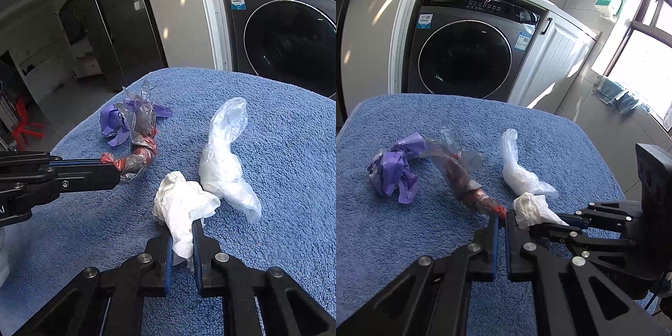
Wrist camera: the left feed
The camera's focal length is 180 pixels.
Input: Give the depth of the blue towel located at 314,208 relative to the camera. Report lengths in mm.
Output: I'd estimate 105 millimeters.
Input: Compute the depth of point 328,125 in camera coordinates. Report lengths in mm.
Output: I'd estimate 149 millimeters.
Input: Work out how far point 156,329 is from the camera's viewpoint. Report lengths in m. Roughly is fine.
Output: Roughly 0.08 meters from the viewpoint.
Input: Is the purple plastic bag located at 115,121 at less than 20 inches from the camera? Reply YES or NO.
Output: YES
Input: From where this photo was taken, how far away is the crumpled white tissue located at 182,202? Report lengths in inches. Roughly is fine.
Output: 4 inches or so.
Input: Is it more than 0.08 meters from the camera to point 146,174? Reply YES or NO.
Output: YES
